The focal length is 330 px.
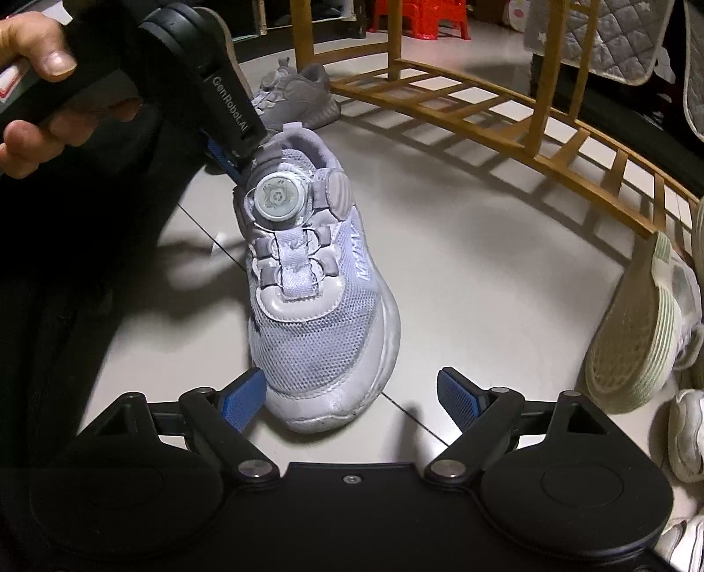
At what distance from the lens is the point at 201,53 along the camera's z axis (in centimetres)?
9.0

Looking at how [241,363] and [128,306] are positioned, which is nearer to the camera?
[241,363]

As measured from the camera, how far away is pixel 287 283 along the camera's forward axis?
15.8 centimetres

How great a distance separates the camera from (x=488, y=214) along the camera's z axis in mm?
296

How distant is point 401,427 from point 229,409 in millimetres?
117

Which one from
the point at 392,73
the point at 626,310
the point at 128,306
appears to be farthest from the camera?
the point at 392,73

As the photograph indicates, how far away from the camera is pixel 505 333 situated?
21.7 centimetres

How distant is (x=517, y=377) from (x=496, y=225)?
154 mm

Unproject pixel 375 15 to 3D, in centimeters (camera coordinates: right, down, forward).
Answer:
(10.4, -125.2, 108.0)

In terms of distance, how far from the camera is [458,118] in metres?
0.342

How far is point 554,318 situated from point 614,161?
0.285 metres

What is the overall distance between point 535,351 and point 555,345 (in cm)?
2.0

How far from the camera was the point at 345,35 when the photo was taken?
1.020 m

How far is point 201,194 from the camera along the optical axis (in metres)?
0.339

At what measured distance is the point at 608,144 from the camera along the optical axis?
1.122ft

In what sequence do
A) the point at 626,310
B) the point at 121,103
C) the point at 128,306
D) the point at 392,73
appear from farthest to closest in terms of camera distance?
the point at 392,73 > the point at 128,306 > the point at 626,310 > the point at 121,103

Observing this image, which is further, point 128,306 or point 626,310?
point 128,306

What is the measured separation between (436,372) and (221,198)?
0.282 metres

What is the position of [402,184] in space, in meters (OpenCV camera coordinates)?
(0.052, -0.116, 0.328)

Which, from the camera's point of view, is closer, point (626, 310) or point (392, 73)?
point (626, 310)

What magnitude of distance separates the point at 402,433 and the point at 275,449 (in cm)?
7.5

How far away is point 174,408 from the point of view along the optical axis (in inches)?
3.31

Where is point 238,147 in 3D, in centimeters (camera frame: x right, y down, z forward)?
(-5.2, -6.6, 13.2)
